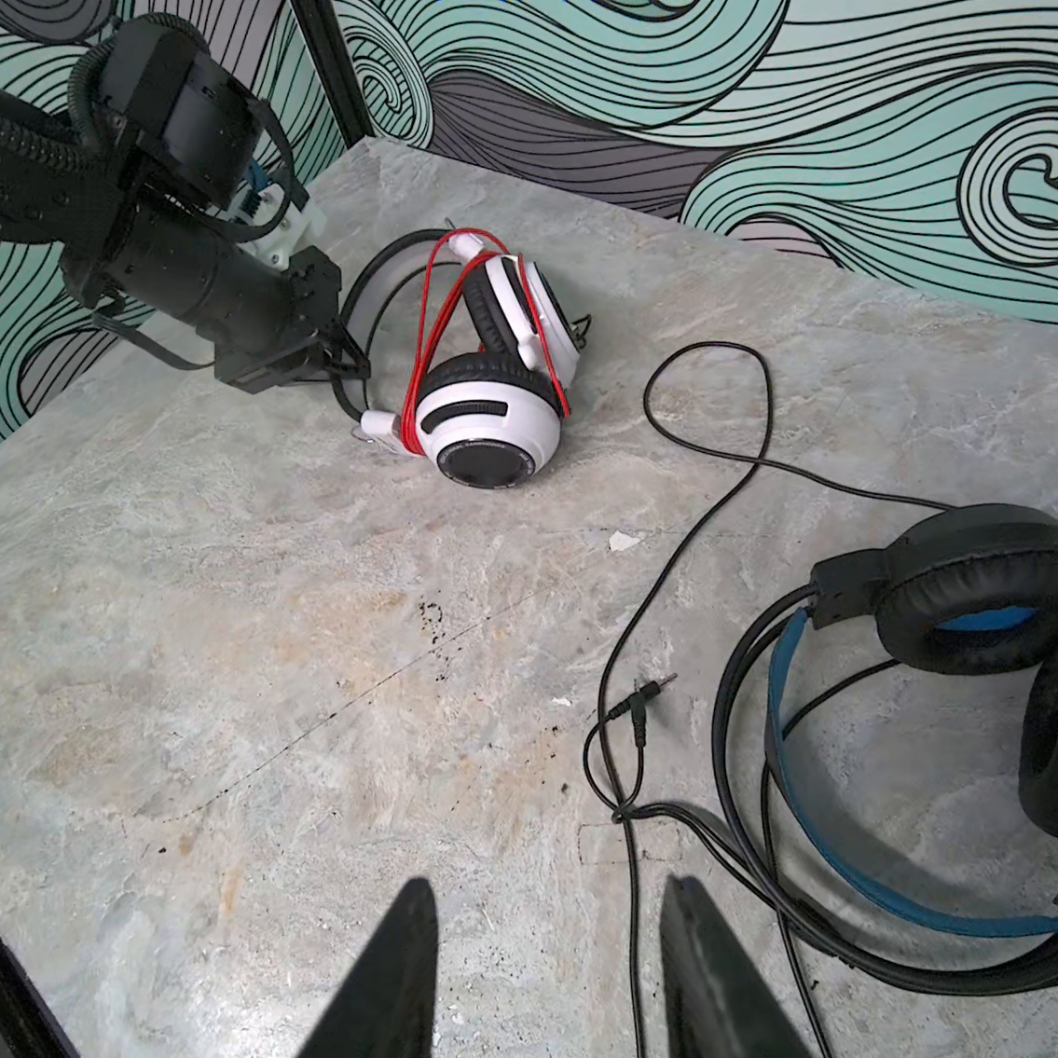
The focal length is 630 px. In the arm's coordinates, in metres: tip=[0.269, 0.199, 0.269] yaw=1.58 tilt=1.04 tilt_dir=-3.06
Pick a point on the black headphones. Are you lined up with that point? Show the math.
Black headphones: at (983, 596)
Spot straight below the gripper: (610, 958)
Gap right in the picture ≈ 0.180 m
Gap up in the picture ≈ 0.127 m
Picture right, in the arm's axes = (cos(yaw), sin(yaw)) = (cos(1.58), sin(1.58)) = (-0.009, 1.000)
Picture up, in the arm's axes = (-sin(yaw), cos(yaw)) = (-1.000, -0.009)
Move = gap right · picture right + gap up · picture up = 0.180 · (-0.009, 1.000) + 0.127 · (-1.000, -0.009) = (-0.129, 0.179) m
New position = tip + move = (0.269, 0.199) + (-0.129, 0.179) = (0.140, 0.378) m
Distance to move = √((-0.129)² + 0.179²) = 0.221 m
Lined up (within 0.02 m)? 0.221 ≥ 0.02, so no
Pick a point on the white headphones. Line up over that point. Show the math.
White headphones: at (487, 405)
Spot straight below the gripper: (610, 958)
Gap right in the picture ≈ -0.057 m
Gap up in the picture ≈ 0.285 m
Picture right, in the arm's axes = (cos(yaw), sin(yaw)) = (cos(1.58), sin(1.58)) = (-0.009, 1.000)
Picture up, in the arm's axes = (-sin(yaw), cos(yaw)) = (-1.000, -0.009)
Move = gap right · picture right + gap up · picture up = -0.057 · (-0.009, 1.000) + 0.285 · (-1.000, -0.009) = (-0.284, -0.060) m
New position = tip + move = (0.269, 0.199) + (-0.284, -0.060) = (-0.015, 0.139) m
Distance to move = √((-0.284)² + (-0.060)²) = 0.290 m
Lined up before moving (within 0.02 m)? 0.290 ≥ 0.02, so no
